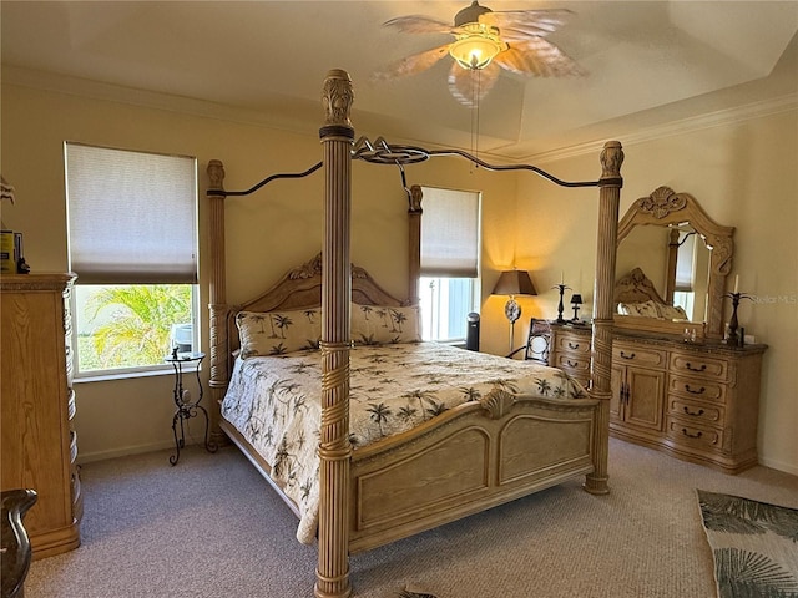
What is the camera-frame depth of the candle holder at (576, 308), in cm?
471.5
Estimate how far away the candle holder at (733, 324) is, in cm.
351.6
